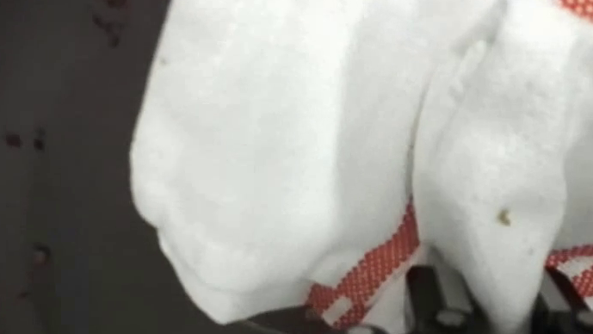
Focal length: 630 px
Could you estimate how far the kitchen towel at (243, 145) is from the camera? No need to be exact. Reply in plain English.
About 158 mm from the camera.
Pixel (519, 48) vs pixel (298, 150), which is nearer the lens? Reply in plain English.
That would be pixel (519, 48).
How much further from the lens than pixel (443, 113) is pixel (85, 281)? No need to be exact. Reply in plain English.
Estimated 60 mm.
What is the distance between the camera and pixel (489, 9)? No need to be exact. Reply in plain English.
Somewhere near 142 mm.
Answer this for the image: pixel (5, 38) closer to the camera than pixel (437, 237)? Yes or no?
no
